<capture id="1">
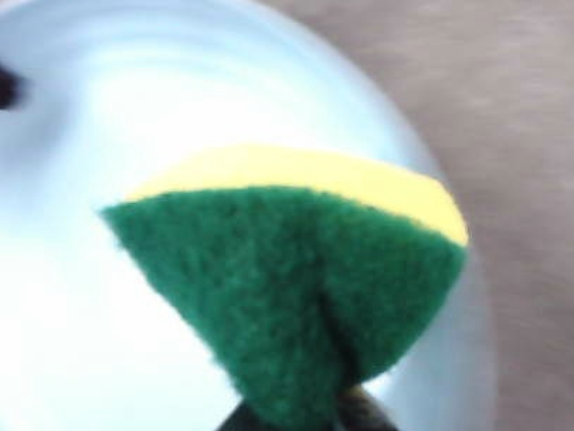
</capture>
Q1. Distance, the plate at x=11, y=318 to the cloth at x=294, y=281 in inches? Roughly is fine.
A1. 7 inches

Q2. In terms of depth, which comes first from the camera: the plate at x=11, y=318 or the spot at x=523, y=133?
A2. the plate at x=11, y=318

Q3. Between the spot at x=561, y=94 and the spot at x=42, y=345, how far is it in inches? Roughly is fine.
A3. 11 inches

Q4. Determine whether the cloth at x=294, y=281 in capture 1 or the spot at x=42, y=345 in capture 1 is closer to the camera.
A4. the cloth at x=294, y=281 in capture 1

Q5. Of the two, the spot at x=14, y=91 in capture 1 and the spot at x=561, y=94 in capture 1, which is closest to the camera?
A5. the spot at x=14, y=91 in capture 1

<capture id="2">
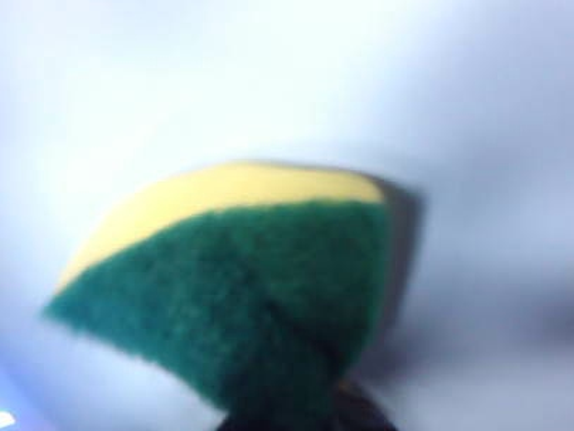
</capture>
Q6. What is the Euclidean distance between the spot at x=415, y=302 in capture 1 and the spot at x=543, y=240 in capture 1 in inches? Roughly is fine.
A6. 9 inches

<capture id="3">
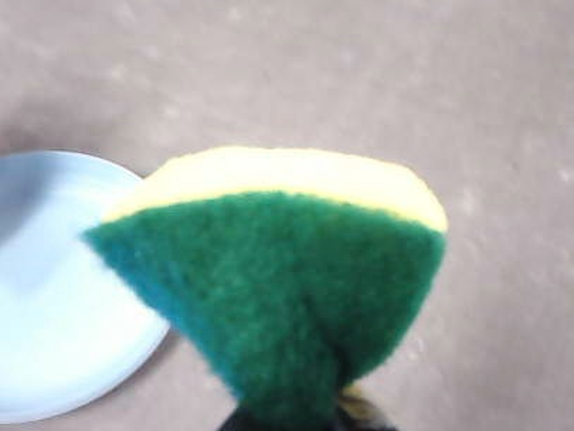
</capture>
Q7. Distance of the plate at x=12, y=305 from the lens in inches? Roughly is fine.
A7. 17 inches

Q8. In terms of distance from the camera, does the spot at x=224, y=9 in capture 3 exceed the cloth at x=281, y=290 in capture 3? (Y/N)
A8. Y

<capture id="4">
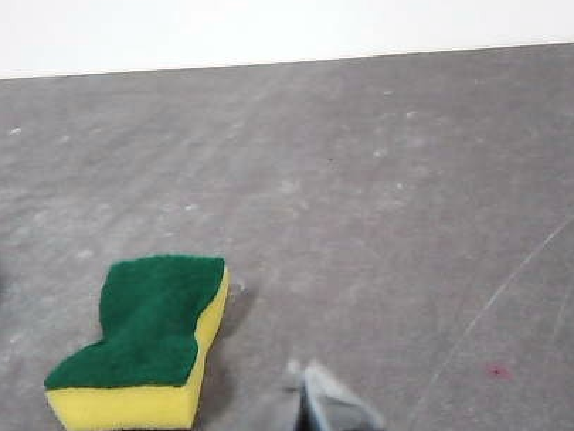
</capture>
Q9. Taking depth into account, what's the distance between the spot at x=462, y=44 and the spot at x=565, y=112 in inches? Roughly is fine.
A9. 9 inches

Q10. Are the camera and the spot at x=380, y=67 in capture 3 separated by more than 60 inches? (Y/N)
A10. N

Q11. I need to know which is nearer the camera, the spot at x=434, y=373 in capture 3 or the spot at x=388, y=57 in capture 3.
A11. the spot at x=434, y=373 in capture 3

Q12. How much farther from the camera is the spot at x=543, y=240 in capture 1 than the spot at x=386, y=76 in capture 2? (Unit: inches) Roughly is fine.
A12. 7 inches

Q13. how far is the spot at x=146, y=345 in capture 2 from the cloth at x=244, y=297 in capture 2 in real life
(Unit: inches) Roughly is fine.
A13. 1 inch

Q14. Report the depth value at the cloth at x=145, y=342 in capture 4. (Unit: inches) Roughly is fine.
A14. 12 inches

